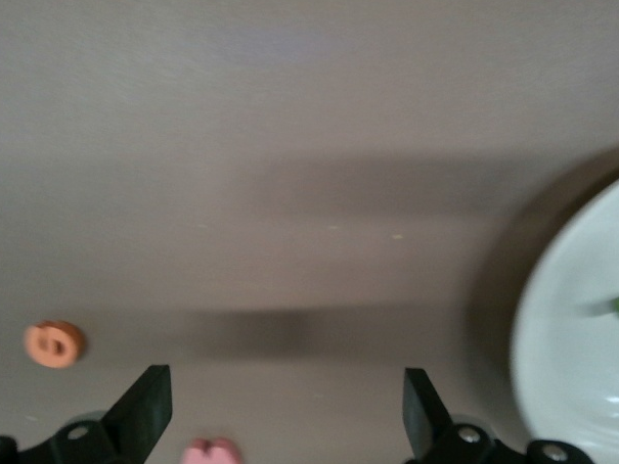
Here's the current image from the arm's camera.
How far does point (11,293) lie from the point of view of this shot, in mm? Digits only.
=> 216
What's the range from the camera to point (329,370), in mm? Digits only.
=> 224
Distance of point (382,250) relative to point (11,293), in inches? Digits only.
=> 7.9
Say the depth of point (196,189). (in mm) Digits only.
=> 199
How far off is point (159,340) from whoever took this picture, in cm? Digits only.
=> 22.2
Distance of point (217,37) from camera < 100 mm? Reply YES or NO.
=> NO
